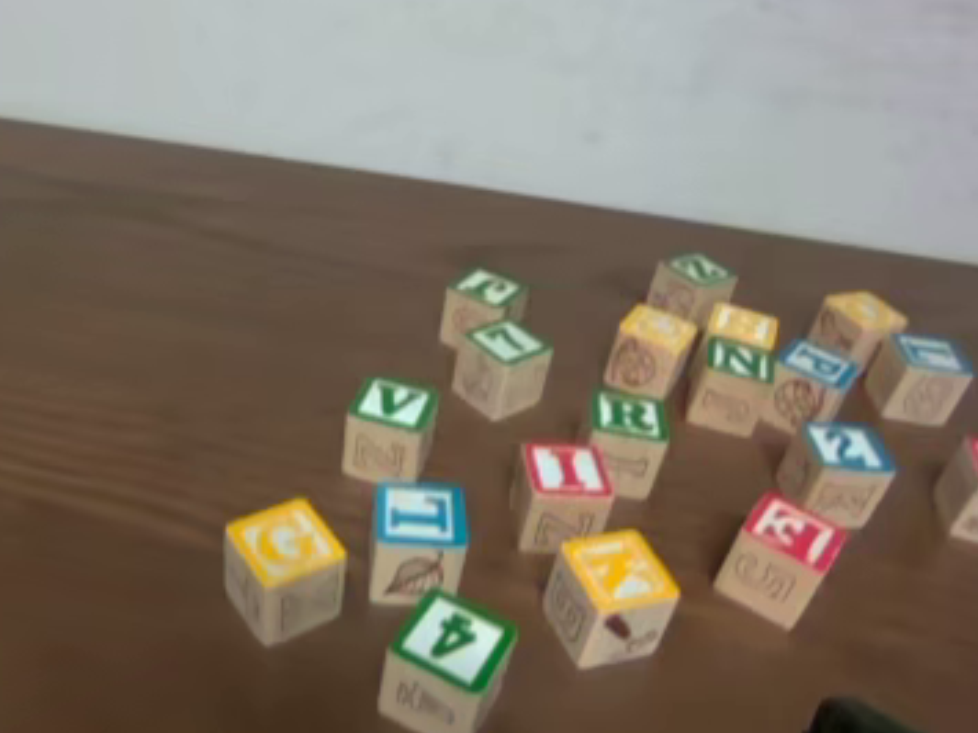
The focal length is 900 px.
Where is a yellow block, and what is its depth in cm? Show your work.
Location: (285, 541)
Opposite edges: (243, 558), (326, 526)
Size in pixels = √((326 − 243)² + (558 − 526)²) = 89 px
Physical size ≈ 2.9 cm
Depth = focal length × physical size ÷ size in pixels = 900 × 2.9 ÷ 89 = 29.3 cm
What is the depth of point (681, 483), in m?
0.372
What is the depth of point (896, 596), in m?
0.331
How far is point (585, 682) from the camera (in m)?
0.291
